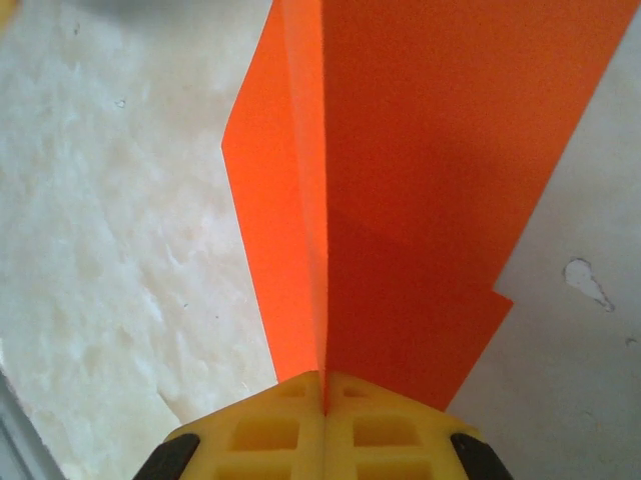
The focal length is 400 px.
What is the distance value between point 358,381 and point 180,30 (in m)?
0.143

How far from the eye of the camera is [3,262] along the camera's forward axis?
230 mm

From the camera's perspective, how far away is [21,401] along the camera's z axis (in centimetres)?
21.5

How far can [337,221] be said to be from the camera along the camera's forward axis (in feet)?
0.341

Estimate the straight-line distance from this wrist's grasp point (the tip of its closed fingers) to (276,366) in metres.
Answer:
0.033

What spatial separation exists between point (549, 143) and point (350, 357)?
0.069 meters

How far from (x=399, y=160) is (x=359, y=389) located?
54 mm

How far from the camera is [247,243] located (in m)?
0.130

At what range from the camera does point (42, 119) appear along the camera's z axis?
20.7cm

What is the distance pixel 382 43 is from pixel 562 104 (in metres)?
0.044

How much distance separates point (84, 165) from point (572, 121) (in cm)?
19.3

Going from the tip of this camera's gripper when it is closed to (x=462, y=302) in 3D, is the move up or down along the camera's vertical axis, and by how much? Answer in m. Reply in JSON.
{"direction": "up", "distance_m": 0.022}

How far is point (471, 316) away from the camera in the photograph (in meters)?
0.092

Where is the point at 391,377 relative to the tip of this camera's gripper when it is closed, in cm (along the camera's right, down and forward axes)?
(1.7, -0.2, 0.6)

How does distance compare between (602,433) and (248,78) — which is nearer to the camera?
(602,433)

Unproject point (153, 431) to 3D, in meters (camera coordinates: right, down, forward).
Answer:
(-0.066, 0.074, 0.155)

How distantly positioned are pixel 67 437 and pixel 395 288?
18.7 cm

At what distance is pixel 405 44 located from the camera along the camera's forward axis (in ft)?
0.310

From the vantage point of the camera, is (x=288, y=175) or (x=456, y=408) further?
(x=288, y=175)

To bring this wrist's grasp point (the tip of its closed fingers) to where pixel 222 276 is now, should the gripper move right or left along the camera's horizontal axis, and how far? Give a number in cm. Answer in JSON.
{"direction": "left", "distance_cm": 3.4}

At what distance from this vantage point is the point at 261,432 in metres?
0.071

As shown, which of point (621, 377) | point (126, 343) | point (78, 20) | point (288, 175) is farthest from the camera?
point (78, 20)

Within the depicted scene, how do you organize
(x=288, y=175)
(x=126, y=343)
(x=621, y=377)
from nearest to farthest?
(x=621, y=377) < (x=288, y=175) < (x=126, y=343)

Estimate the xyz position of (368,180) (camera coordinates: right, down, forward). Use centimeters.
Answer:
(1.2, -1.6, 10.0)

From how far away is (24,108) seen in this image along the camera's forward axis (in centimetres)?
21.8

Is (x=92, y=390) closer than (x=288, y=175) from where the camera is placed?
No

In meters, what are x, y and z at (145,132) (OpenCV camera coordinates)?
(-0.071, -0.046, 0.160)
